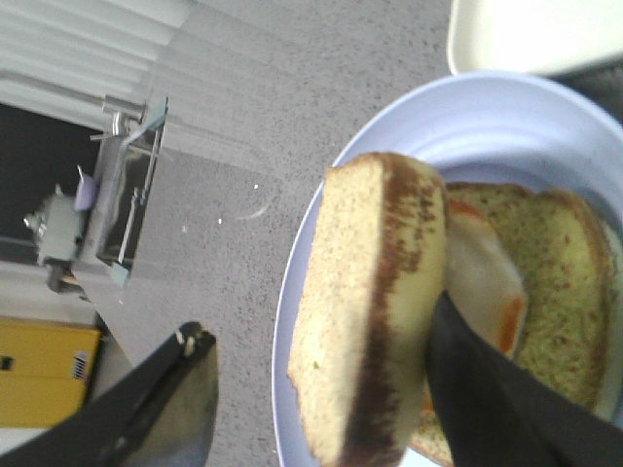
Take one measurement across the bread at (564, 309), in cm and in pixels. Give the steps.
True span ≈ 7.4 cm
Opposite edges: (516, 186), (599, 397)
Span in pixels = √((599 − 516)² + (397 − 186)²) = 227 px
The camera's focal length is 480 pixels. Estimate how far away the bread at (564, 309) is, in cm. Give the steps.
Distance = focal length × true span ÷ span in pixels = 480 × 7.4 ÷ 227 = 15.6 cm
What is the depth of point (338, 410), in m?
0.12
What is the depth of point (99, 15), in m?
0.98
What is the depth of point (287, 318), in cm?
29.8
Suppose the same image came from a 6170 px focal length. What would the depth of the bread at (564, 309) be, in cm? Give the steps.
Distance = focal length × true span ÷ span in pixels = 6170 × 7.4 ÷ 227 = 201.1 cm
